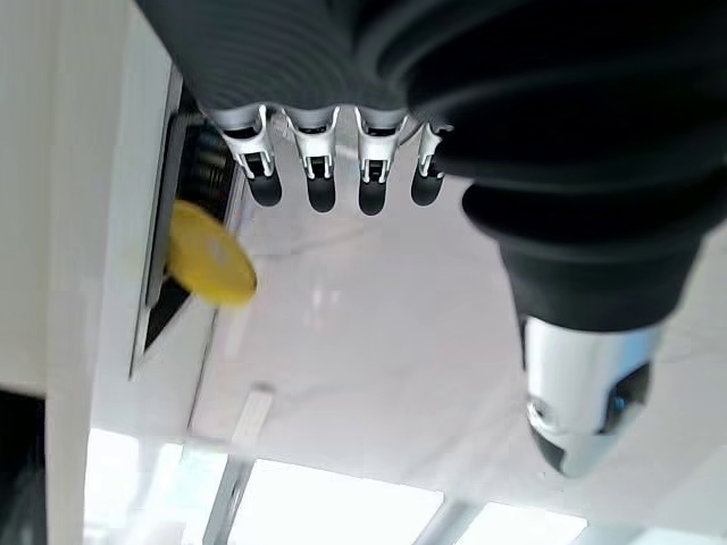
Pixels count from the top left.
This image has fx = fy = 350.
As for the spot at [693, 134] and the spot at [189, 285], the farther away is the spot at [189, 285].
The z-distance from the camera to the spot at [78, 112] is 22.0 centimetres.
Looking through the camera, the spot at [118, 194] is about 25.4 centimetres away.
